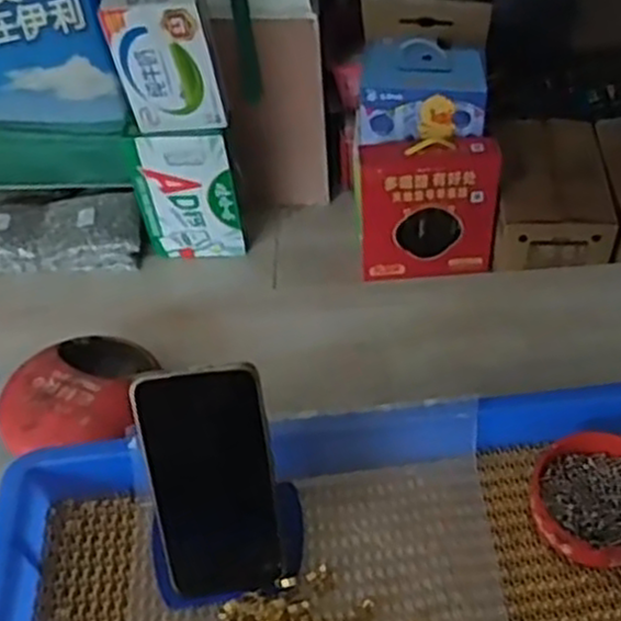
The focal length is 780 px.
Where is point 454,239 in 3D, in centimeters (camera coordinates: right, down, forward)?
(33.9, -16.4, 182.3)

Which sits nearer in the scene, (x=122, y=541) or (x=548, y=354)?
(x=122, y=541)

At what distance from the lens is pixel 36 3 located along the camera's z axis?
172.0 centimetres

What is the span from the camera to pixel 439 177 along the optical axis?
167.0 cm

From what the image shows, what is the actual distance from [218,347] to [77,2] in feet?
4.089

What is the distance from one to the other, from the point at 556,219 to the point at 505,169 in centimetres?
16.0

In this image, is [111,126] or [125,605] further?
[111,126]

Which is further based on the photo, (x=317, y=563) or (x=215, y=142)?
(x=215, y=142)

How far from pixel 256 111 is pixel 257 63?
116mm

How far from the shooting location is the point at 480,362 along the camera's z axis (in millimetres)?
726

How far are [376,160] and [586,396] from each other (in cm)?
114.6

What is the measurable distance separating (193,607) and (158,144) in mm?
1367

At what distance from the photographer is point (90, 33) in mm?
1747

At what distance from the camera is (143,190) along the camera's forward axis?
1859 mm

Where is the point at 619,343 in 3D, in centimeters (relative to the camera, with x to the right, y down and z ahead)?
(28.8, 3.1, 70.1)

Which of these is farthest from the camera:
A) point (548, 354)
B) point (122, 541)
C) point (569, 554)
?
point (548, 354)

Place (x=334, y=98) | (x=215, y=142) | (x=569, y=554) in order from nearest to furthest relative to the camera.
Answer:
(x=569, y=554), (x=215, y=142), (x=334, y=98)

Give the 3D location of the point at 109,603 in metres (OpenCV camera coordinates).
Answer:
(-0.135, 0.199, 0.538)

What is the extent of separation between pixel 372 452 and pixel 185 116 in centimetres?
127.5

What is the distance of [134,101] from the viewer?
1722 millimetres

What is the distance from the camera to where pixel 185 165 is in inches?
70.59

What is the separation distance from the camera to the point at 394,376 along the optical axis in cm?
72.2

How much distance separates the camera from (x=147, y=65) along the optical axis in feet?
5.457
